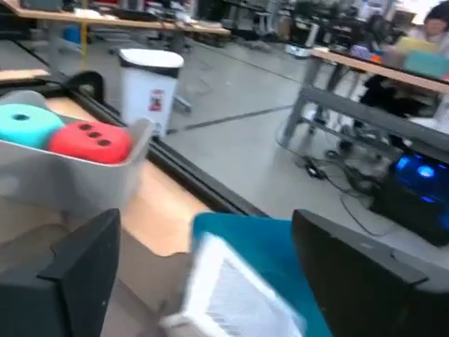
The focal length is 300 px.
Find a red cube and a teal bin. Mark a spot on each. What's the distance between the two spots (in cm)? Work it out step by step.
Red cube: pixel (90, 140), depth ≈ 32.5 cm
Teal bin: pixel (272, 244), depth ≈ 30.0 cm
Gap across the image ≈ 21.6 cm
Depth gap = 32.5 - 30.0 = 2.5 cm
Distance = √(gap across the image² + depth gap²) = √(21.6² + 2.5²) = 21.7 cm
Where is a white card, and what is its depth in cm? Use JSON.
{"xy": [225, 280], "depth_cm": 23.3}
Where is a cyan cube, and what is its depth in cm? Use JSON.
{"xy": [20, 122], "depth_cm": 33.5}
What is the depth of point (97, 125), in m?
0.358
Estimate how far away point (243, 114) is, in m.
3.173
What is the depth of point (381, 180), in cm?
203.6
